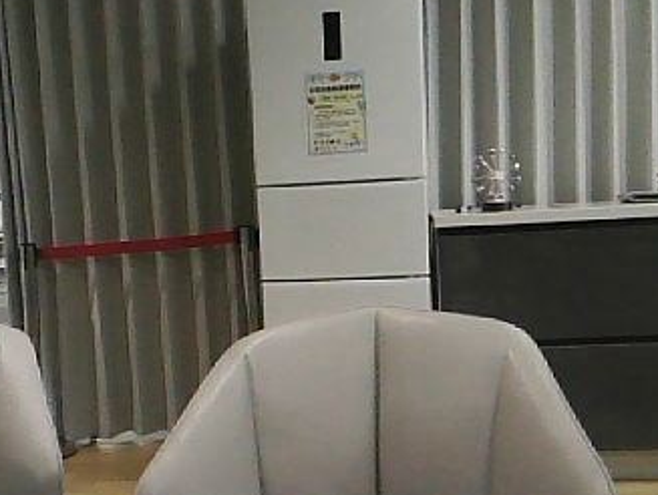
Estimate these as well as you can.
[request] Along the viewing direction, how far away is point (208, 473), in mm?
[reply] 1016 mm
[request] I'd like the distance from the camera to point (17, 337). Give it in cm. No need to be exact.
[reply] 124 cm
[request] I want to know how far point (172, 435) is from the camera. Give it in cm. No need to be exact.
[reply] 103 cm
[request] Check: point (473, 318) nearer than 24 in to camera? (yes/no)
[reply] no
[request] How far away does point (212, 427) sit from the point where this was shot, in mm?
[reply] 1039 mm
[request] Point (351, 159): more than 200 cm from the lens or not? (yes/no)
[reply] yes
